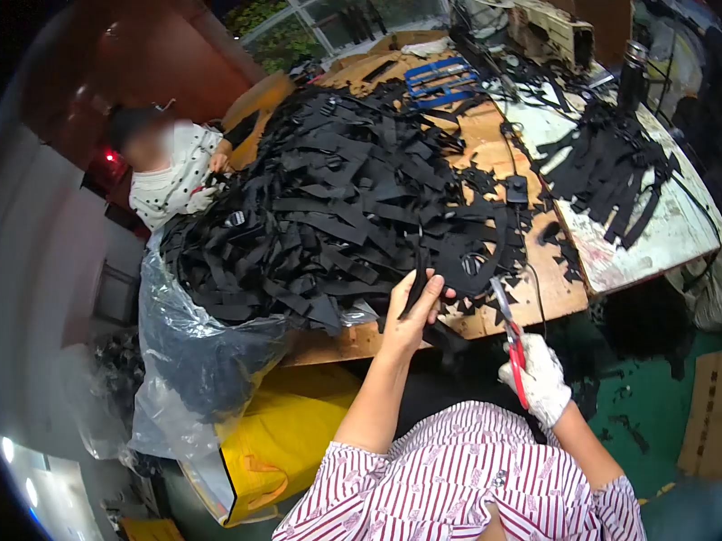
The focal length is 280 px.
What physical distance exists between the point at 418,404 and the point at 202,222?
1.839 ft

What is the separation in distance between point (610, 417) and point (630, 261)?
33.56 inches

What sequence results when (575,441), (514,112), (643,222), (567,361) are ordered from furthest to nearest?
(567,361) > (514,112) > (643,222) > (575,441)

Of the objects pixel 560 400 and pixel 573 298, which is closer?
pixel 560 400

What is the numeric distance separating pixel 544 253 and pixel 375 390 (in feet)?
1.288

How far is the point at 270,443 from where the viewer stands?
653 mm

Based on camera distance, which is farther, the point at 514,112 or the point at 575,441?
the point at 514,112

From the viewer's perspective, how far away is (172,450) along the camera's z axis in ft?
2.025

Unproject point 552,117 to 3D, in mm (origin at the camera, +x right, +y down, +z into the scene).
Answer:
(488, -413, 521)

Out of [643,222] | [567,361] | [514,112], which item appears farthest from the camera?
[567,361]

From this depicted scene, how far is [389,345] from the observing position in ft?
1.156

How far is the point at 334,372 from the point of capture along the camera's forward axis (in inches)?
43.11

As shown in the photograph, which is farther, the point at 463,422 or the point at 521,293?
the point at 521,293

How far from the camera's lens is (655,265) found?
0.302 metres

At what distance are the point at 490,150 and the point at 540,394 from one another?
548mm

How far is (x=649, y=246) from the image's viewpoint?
31.7 cm

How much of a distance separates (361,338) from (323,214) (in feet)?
0.857

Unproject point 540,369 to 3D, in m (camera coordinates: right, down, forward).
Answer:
(0.239, 0.134, 0.302)

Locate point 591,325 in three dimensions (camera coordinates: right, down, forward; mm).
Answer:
(940, 224, 841)

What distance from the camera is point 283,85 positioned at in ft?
6.124

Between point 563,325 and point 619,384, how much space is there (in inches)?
15.38

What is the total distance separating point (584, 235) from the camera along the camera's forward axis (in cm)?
40.3

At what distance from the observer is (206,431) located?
1.795 feet
